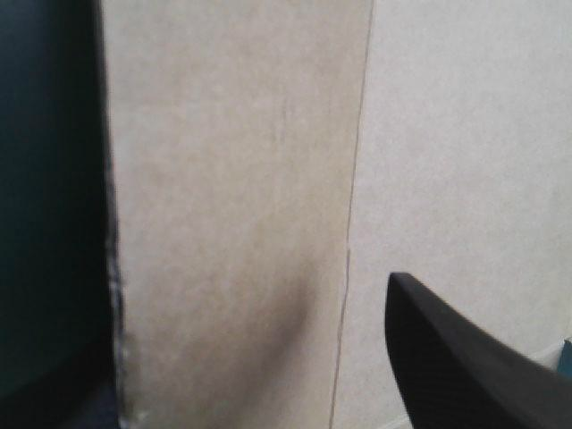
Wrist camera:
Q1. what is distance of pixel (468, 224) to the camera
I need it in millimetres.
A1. 192 mm.

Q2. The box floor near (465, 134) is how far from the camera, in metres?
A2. 0.174 m.

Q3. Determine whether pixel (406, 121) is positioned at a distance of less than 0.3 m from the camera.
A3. Yes.

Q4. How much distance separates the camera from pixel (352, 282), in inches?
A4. 6.6 in.

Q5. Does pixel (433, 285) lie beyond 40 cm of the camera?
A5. No.

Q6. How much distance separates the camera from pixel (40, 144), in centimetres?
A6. 10.3 cm.

